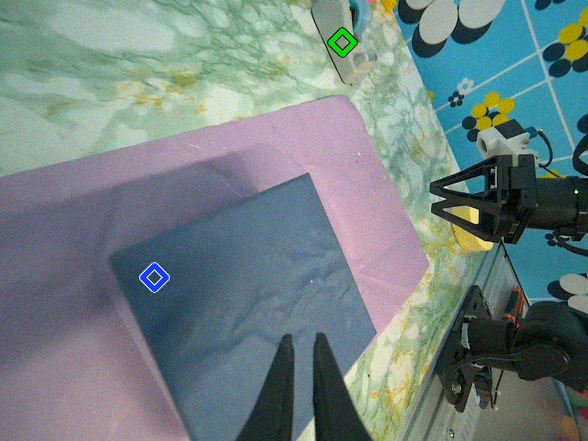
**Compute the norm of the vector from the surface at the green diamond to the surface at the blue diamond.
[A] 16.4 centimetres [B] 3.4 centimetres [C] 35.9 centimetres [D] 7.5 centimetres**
C

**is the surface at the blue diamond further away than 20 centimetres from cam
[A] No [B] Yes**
A

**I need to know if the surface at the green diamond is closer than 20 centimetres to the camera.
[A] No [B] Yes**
A

